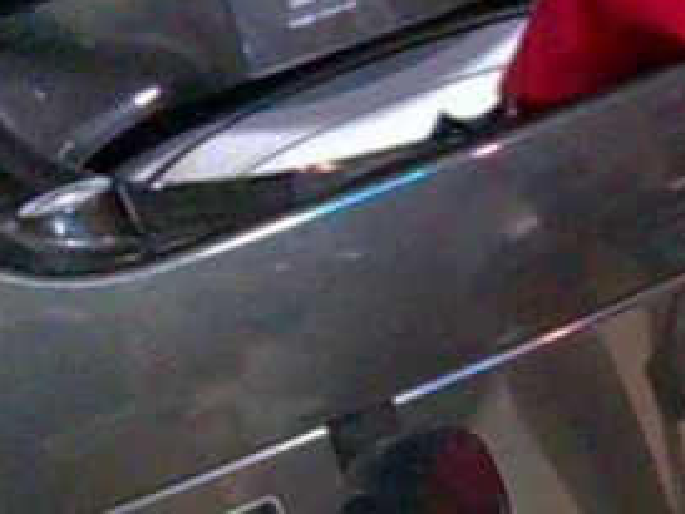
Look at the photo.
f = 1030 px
Taking depth into account, point [304, 156] and the washing machine at pixel [219, 377] are 44.2 cm apart.
The depth of the washing machine at pixel [219, 377] is 23.4 cm.
Point [437, 254] has a depth from the camera of 23.8 cm.
